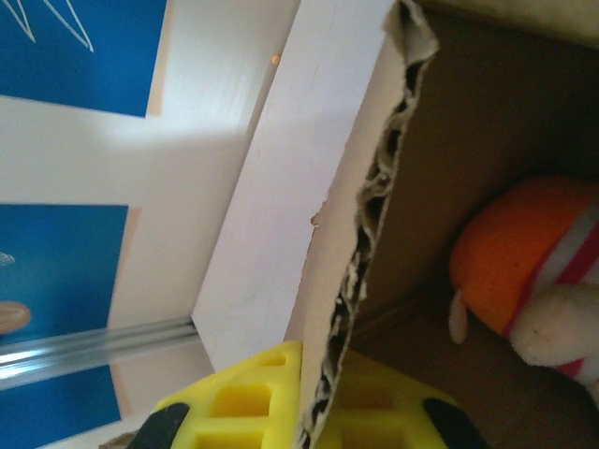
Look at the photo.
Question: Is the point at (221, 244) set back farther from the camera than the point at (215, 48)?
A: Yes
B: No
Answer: A

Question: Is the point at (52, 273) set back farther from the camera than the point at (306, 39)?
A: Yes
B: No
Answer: A

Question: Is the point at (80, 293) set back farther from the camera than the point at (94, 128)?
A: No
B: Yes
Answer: B

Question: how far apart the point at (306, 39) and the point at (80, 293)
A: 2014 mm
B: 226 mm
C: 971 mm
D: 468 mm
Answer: D

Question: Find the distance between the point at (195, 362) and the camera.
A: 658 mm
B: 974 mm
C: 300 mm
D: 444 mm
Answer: A

